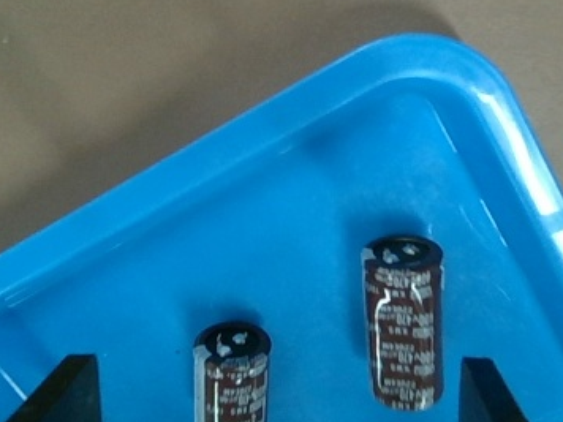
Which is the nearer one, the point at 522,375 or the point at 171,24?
the point at 171,24

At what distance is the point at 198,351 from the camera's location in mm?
241

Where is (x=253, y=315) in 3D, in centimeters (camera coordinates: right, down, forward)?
(-1.1, 4.3, 25.9)

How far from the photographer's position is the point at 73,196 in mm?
247

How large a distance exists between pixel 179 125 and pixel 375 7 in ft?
0.277

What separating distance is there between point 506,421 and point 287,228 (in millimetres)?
133

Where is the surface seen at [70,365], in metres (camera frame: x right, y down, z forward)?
(-0.048, 0.035, 0.148)

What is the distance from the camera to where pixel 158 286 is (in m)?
0.257

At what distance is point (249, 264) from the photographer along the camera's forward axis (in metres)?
0.250

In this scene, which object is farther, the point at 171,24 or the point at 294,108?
the point at 171,24

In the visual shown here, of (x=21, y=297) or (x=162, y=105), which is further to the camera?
(x=21, y=297)

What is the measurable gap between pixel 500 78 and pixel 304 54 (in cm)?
7.0

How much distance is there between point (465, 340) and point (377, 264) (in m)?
0.067

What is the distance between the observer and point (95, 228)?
21.6 centimetres

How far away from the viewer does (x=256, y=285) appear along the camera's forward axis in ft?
0.830

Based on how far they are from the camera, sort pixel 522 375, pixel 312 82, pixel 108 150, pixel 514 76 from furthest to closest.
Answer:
pixel 522 375
pixel 108 150
pixel 514 76
pixel 312 82

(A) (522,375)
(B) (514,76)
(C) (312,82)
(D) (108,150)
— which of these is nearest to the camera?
(C) (312,82)

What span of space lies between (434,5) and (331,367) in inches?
6.04

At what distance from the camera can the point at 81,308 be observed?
0.867ft

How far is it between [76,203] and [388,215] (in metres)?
0.123

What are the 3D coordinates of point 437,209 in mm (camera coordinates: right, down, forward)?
(60, -1, 234)

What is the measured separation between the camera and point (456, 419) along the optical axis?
0.271 meters

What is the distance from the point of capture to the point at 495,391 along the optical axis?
5.18 inches
